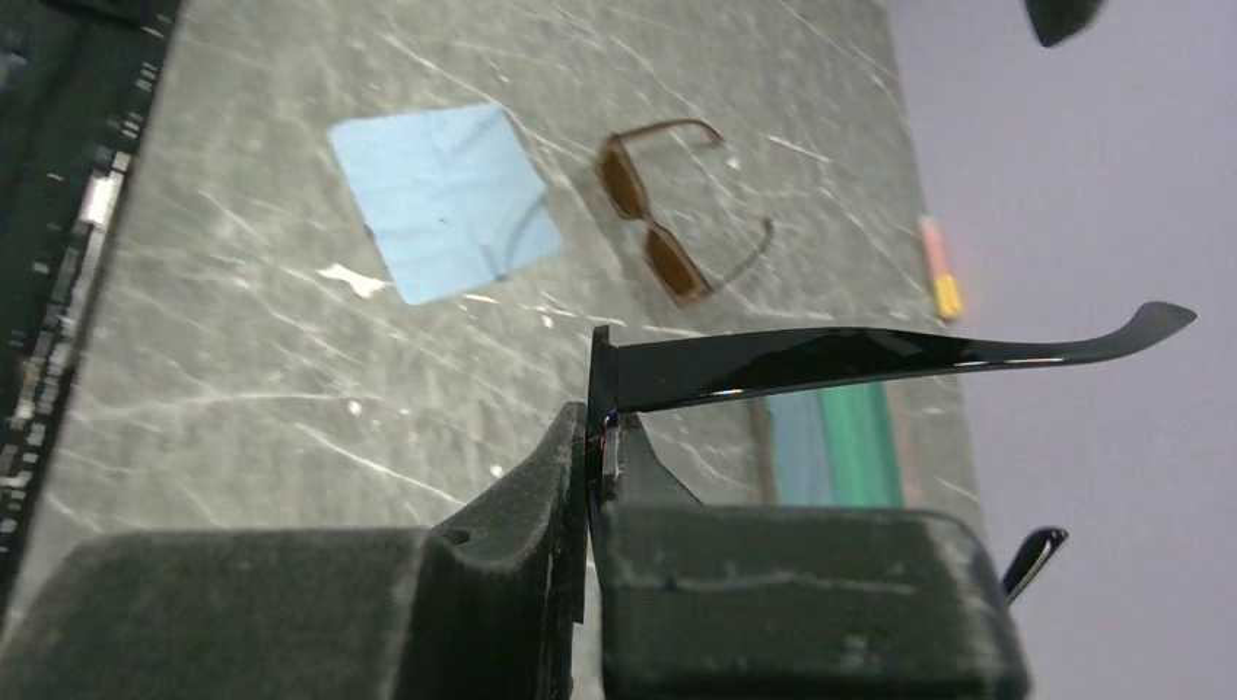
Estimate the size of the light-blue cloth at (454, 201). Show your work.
Actual size ≈ 13.6 cm
Endpoints: (415, 115), (490, 281)
Size in pixels = √((490 − 415)² + (281 − 115)²) = 182 px
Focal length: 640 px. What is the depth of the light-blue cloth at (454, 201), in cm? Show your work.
Distance from the camera = focal length × actual size ÷ size in pixels = 640 × 13.6 ÷ 182 = 47.8 cm
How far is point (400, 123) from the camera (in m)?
0.45
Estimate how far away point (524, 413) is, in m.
0.43
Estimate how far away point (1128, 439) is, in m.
0.52
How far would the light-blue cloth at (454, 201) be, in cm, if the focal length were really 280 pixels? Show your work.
Distance from the camera = focal length × actual size ÷ size in pixels = 280 × 13.6 ÷ 182 = 20.9 cm
